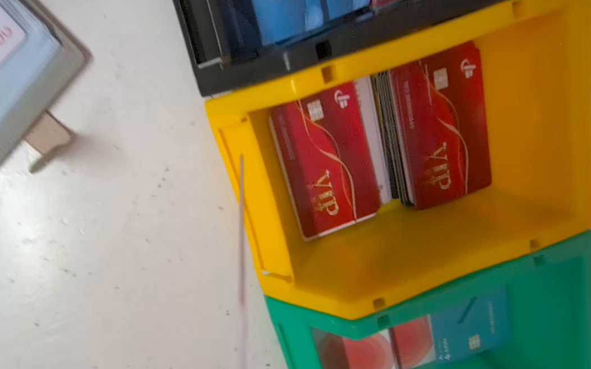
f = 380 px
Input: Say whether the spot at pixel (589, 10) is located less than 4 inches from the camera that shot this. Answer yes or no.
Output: No
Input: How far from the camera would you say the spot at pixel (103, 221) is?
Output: ~9.2 inches
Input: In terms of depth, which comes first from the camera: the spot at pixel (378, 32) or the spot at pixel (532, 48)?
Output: The spot at pixel (378, 32)
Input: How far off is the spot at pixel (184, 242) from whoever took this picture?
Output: ~9.9 inches
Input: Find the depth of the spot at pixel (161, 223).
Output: ~9.6 inches
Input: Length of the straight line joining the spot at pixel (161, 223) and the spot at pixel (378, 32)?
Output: ~6.7 inches
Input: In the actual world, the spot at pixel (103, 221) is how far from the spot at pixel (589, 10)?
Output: ~11.0 inches
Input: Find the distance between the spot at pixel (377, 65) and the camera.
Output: ~6.8 inches
